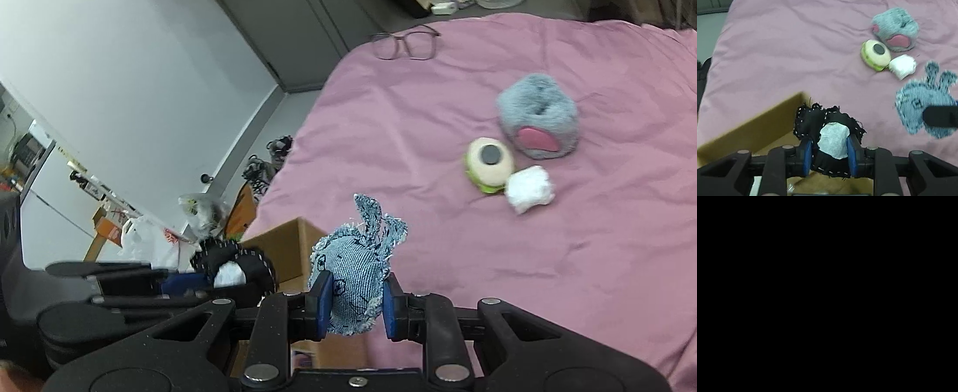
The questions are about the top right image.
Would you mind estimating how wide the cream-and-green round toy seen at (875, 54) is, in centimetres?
Maybe 6.5 centimetres.
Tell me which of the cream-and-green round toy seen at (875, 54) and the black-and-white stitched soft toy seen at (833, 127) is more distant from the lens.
The cream-and-green round toy, by depth.
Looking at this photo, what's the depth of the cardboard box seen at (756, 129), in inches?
Somewhere near 9.2 inches.
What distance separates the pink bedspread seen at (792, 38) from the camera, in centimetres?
Around 40.3 centimetres.
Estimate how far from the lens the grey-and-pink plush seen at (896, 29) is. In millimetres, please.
I'd say 369 millimetres.
